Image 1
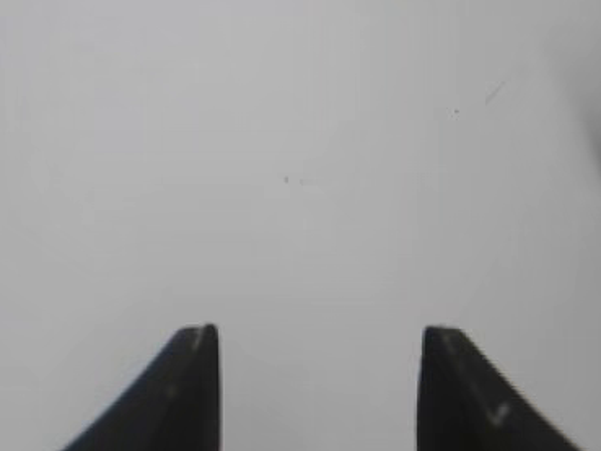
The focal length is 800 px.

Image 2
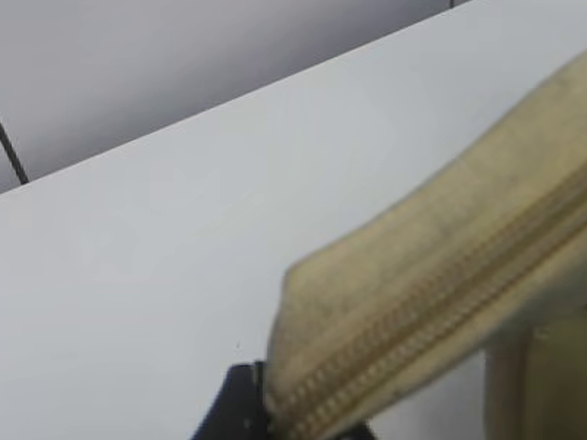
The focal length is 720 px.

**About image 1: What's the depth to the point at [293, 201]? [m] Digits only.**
0.459

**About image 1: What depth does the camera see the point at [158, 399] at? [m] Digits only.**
0.095

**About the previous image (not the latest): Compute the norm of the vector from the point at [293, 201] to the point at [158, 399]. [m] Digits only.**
0.366

